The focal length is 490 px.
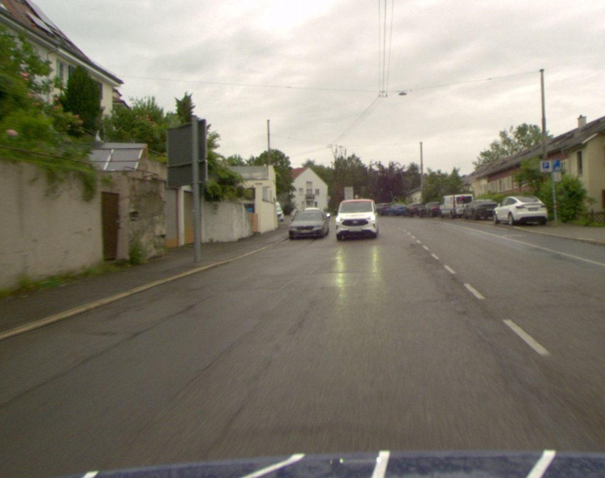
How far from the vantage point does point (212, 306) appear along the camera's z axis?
941 centimetres

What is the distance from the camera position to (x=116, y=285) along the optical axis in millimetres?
12087

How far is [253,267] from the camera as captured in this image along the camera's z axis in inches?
597

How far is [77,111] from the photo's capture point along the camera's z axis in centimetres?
2959

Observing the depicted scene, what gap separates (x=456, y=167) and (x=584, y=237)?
38605 mm

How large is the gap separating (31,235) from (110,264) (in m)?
3.02

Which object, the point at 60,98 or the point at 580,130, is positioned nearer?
the point at 60,98

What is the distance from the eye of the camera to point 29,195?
36.5ft

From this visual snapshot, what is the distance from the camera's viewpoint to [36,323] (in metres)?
8.47

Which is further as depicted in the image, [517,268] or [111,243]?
[111,243]

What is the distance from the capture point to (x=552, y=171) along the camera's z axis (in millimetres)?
23151

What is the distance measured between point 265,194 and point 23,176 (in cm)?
2089

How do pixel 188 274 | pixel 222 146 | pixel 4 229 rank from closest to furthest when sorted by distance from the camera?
pixel 4 229, pixel 188 274, pixel 222 146

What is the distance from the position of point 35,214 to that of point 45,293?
1691 millimetres

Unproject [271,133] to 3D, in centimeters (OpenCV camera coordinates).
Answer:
(-264, -1108, 5155)

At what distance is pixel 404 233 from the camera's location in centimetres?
2694

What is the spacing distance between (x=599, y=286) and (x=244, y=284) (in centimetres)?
768

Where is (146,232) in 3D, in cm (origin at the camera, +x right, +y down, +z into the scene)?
(-451, -27, 1600)

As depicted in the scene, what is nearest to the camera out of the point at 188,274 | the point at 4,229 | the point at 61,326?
the point at 61,326

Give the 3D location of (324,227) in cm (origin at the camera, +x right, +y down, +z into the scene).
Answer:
(148, -67, 2643)

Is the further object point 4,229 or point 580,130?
point 580,130

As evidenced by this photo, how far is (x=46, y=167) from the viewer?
40.3 ft

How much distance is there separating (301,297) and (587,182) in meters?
28.2
